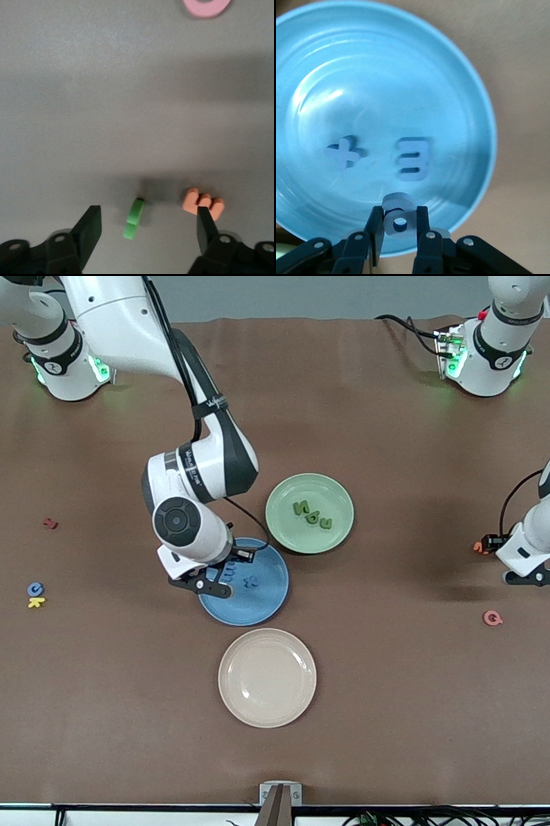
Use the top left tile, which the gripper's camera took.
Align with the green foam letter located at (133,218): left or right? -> left
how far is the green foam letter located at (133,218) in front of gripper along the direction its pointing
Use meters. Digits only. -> 0.021
